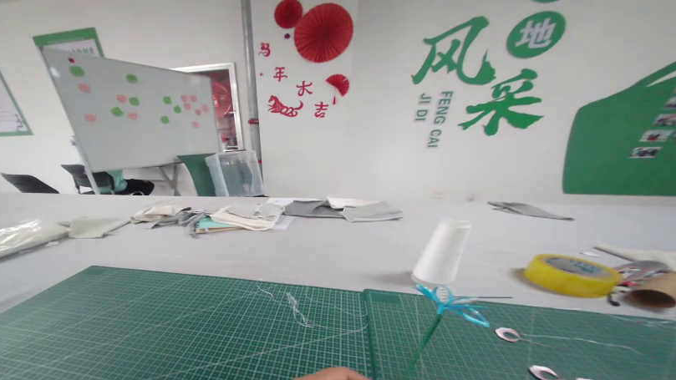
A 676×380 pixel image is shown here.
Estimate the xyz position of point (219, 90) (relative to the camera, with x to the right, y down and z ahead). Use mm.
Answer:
(-1356, -1477, 3074)

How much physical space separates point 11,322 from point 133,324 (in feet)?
0.743

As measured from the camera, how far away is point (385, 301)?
0.436 m

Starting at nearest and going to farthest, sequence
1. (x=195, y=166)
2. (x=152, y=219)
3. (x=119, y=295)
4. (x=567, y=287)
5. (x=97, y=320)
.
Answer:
(x=97, y=320) < (x=119, y=295) < (x=567, y=287) < (x=152, y=219) < (x=195, y=166)

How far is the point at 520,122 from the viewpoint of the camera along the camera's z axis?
318.2cm

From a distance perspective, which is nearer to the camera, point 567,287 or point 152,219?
point 567,287

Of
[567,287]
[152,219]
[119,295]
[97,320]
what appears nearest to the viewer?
[97,320]

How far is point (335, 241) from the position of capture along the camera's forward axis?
69.9 cm

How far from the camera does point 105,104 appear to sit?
71.00 inches

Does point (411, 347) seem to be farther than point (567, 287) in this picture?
No

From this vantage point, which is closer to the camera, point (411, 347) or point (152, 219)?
point (411, 347)

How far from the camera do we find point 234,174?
108.76 inches

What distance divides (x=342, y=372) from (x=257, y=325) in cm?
20.4

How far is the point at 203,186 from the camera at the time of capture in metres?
2.474

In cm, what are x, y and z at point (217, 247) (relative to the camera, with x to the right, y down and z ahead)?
(-31.8, 19.4, 61.7)

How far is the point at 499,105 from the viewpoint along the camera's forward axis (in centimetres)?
313.9

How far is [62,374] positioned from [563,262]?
891 mm

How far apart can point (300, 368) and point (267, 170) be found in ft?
9.216

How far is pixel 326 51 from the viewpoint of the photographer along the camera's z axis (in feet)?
8.140

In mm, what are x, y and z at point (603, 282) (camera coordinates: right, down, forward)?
(470, 230, 558)

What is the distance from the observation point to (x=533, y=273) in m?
0.577

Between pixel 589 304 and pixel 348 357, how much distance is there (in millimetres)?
461

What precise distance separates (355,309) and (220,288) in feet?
0.832
